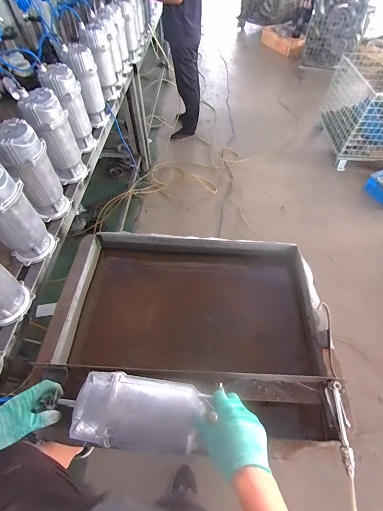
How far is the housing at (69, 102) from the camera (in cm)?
102.6
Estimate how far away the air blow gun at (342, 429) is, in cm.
54.6
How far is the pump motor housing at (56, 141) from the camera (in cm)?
94.3
